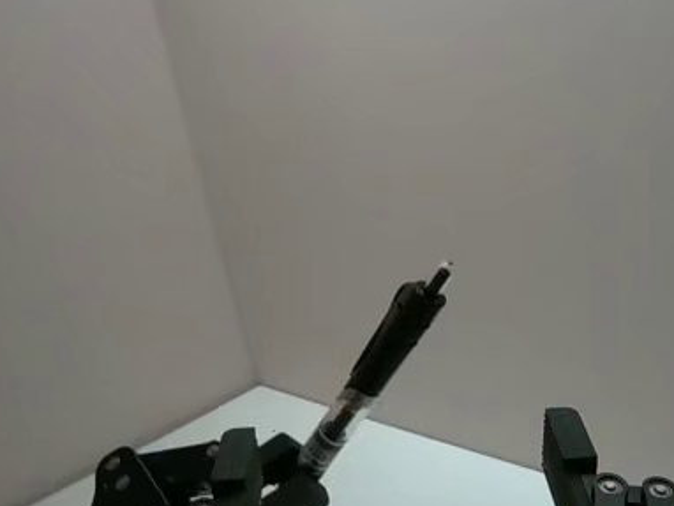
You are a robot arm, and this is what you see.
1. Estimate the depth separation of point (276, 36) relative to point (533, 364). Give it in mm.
135
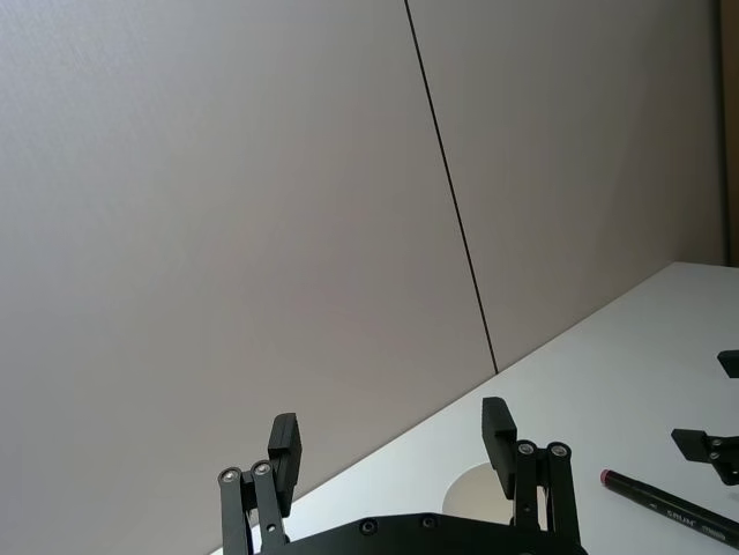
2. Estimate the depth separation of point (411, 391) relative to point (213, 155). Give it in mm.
137
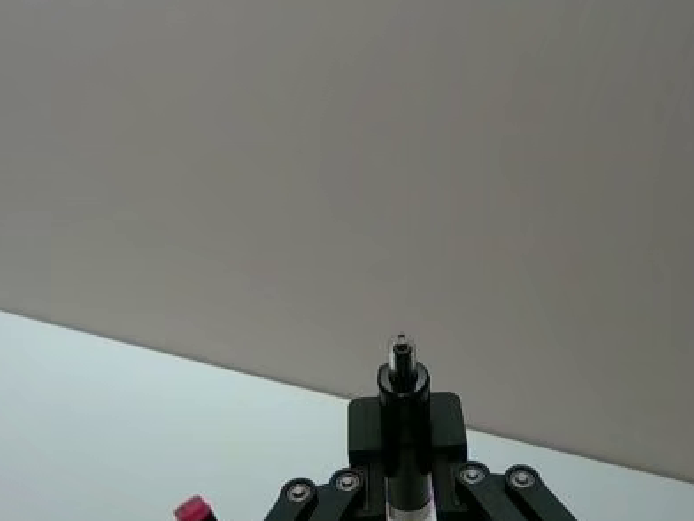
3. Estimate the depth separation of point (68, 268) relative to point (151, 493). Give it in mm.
141
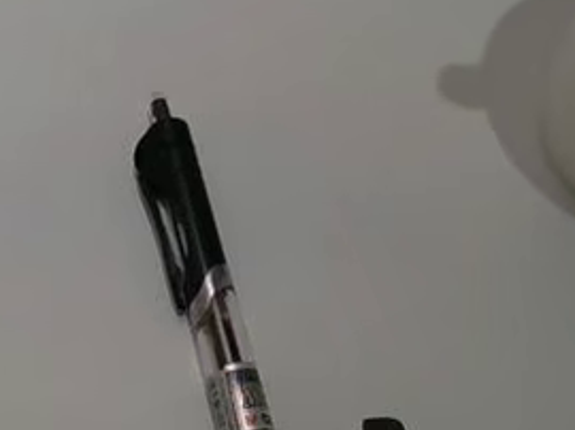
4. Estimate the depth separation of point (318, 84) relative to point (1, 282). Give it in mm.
37
